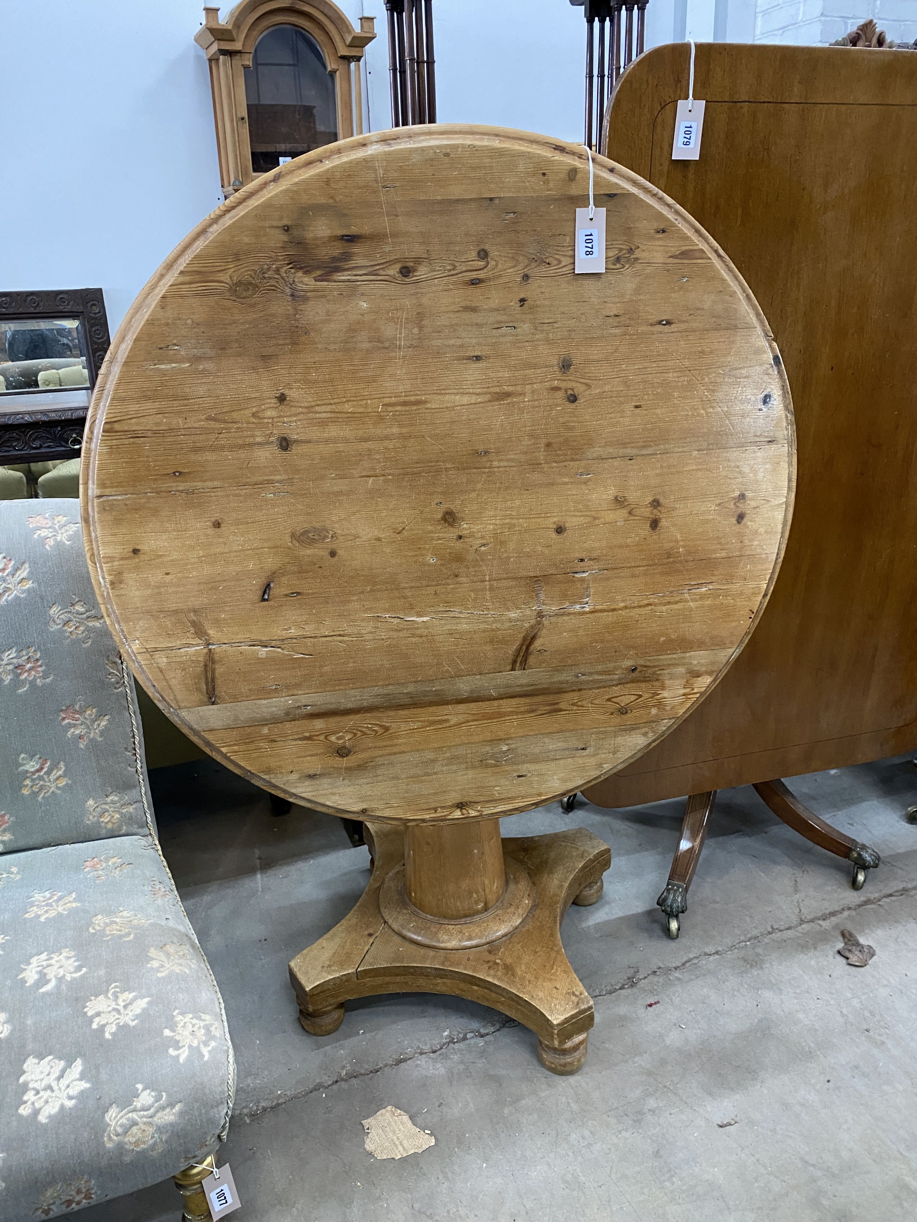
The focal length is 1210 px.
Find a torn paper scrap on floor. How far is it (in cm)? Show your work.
Pixel: (394, 1134)
Edge pixels: (363, 1127), (434, 1144)
Span in pixels = sqrt((434 - 363)^2 + (1144 - 1127)^2) = 73 px
Actual span: about 10.5 cm
Distance = focal length * actual span / span in pixels = 1210 * 10.5 / 73 = 174.0 cm
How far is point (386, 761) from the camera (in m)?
1.603
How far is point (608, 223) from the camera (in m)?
1.484
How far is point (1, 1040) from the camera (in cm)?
142.0
